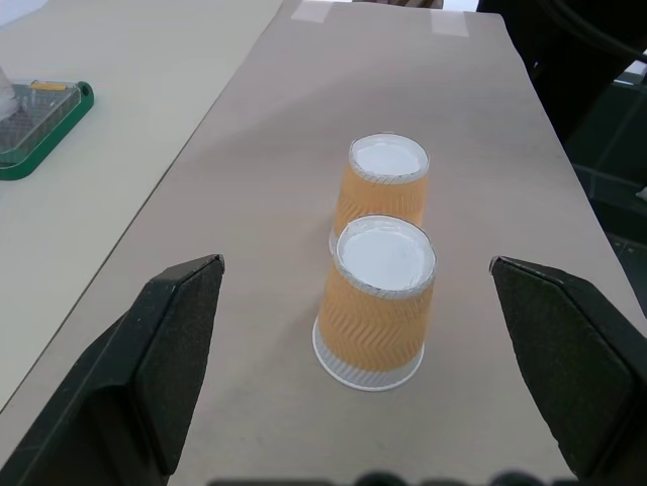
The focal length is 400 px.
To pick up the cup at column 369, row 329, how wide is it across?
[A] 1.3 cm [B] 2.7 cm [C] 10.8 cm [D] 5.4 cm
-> [D] 5.4 cm
